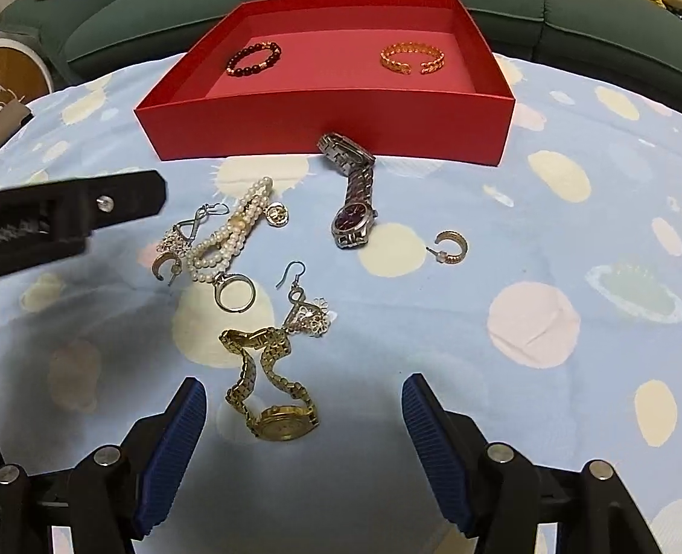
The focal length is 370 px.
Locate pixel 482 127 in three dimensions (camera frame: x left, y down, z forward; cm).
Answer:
(-8.3, -8.5, 19.1)

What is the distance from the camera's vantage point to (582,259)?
6.78 inches

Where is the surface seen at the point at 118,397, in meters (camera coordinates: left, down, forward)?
(0.107, 0.060, 0.151)

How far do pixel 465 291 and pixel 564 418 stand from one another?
76mm

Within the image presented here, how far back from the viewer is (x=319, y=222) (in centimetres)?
19.9

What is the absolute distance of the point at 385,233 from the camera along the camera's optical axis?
0.627 ft

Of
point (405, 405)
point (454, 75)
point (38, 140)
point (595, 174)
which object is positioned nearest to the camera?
point (405, 405)

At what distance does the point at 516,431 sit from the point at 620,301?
94mm

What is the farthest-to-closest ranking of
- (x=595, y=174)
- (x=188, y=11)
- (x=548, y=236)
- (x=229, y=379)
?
(x=188, y=11) → (x=595, y=174) → (x=548, y=236) → (x=229, y=379)

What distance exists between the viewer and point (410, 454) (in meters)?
0.132

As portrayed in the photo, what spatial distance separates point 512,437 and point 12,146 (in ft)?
1.985

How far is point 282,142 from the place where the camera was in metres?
0.223

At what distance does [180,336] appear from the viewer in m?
0.168

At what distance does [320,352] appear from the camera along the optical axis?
0.159 m

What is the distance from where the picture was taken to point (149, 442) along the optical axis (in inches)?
2.99

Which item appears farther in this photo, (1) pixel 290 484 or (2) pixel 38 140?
(2) pixel 38 140

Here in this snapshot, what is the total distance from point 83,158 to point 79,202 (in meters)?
0.283

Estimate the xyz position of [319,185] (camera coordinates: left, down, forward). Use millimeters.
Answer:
(12, -54, 214)

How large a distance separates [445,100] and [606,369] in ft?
0.521

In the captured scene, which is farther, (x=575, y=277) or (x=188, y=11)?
(x=188, y=11)

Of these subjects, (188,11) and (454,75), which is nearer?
(454,75)

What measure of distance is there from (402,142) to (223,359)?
6.18 inches

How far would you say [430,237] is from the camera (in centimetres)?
18.7
